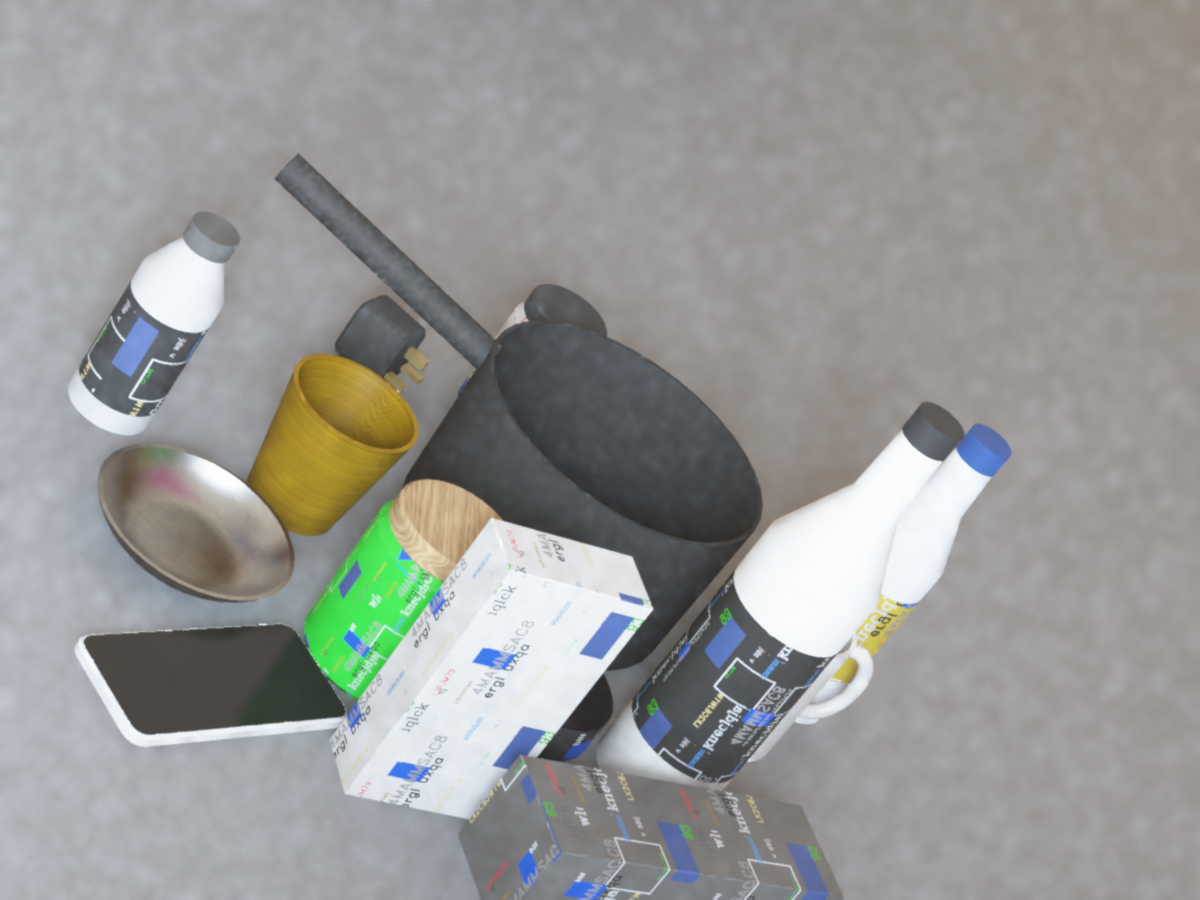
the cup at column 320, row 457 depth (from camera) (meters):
1.6
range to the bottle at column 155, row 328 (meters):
1.6
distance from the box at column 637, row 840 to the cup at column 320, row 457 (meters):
0.3
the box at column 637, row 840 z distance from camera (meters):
1.5
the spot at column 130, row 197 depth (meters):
1.8
